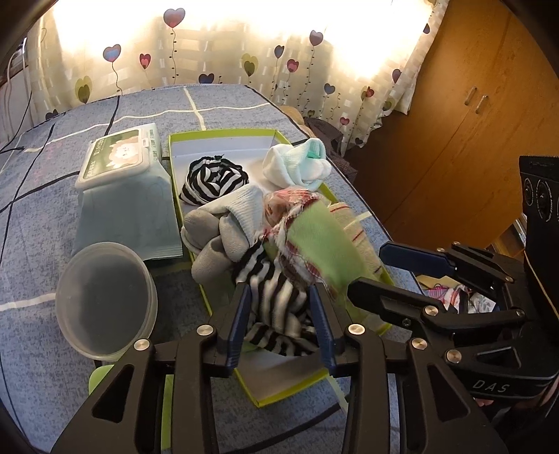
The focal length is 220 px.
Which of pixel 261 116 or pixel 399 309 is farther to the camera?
pixel 261 116

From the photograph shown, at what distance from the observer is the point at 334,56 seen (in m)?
0.567

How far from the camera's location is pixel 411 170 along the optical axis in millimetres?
759

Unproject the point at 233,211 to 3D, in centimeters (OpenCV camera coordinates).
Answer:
(-2.9, -1.5, 13.9)

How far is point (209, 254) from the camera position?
0.127 metres

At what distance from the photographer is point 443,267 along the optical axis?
11.9cm

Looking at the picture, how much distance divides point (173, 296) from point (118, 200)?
0.083 metres

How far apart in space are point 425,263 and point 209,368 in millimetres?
150

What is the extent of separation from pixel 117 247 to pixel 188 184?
0.103 m

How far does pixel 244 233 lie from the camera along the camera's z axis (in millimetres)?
138

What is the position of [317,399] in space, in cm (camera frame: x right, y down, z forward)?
(3.0, 12.7, 12.8)

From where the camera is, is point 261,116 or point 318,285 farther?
point 261,116

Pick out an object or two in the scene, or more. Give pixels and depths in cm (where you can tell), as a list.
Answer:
- black-and-white striped cloth [276,300]: 12.1 cm
- clear plastic tub [105,300]
- folded teal cloth [129,216]: 12.1 cm
- wet-wipe pack [121,155]: 12.6 cm
- rolled green cloth [321,237]: 13.7 cm
- lime-edged cardboard box [224,134]: 25.3 cm

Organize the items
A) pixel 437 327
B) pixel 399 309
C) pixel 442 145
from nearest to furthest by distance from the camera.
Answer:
pixel 437 327
pixel 399 309
pixel 442 145

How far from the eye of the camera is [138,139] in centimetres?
14.8

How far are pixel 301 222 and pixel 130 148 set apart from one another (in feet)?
0.488

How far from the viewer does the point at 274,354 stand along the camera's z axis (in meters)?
0.144

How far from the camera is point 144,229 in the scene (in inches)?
5.03
